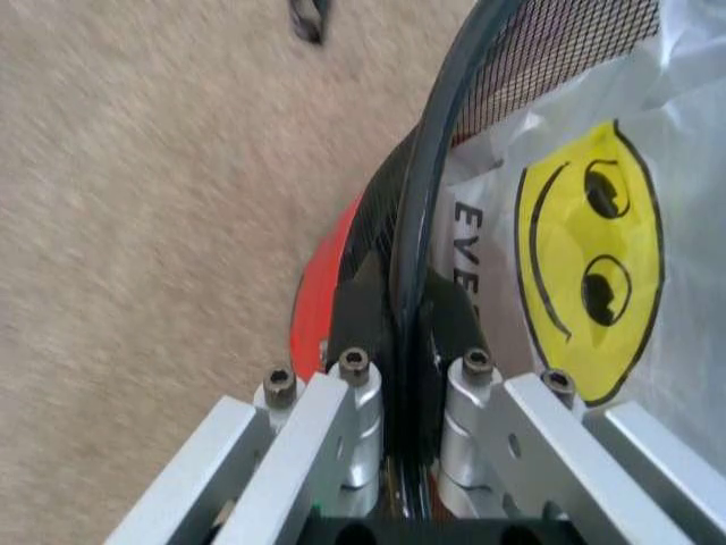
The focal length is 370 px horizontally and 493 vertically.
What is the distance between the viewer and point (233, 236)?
33.0 cm

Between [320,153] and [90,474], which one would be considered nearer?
[90,474]

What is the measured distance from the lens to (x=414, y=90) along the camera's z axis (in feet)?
1.346

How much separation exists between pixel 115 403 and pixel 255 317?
4.72 inches

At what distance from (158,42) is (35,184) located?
0.420ft

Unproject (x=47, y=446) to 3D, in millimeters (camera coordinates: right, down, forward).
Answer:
(-235, 97, 271)

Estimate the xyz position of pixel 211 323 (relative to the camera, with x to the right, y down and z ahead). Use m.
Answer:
(-0.131, 0.032, 0.320)

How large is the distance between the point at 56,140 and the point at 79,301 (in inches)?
3.78

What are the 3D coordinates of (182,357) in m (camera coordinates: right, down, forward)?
(-0.152, 0.052, 0.310)

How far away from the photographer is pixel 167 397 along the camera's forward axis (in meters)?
0.304

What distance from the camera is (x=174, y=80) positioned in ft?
1.038

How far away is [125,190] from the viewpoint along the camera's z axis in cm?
29.9

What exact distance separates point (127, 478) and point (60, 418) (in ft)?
0.197

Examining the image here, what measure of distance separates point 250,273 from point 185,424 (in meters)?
0.110

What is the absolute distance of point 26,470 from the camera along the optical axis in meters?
0.266

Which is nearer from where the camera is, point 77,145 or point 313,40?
point 77,145

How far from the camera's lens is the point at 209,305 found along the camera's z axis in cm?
32.0

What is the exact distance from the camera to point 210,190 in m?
0.324

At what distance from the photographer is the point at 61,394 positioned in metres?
0.276

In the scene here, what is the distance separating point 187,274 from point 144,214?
50 mm
